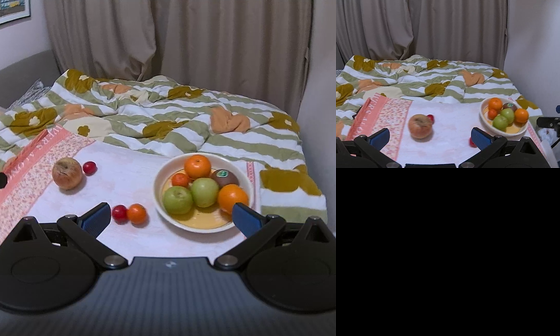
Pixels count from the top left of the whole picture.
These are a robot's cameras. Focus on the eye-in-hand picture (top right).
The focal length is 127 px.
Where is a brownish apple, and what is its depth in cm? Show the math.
Position in the image: (420, 126)
Endpoints: (407, 125), (432, 127)
Apparent size = sqrt((432 - 407)**2 + (127 - 125)**2) = 25 px
Real size ~ 6.9 cm
Distance from the camera = focal length * real size / apparent size = 127 * 6.9 / 25 = 35.1 cm
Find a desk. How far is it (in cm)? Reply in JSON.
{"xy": [446, 144], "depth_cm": 35.0}
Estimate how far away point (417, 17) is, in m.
1.177
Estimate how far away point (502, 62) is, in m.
1.320
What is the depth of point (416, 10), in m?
1.133
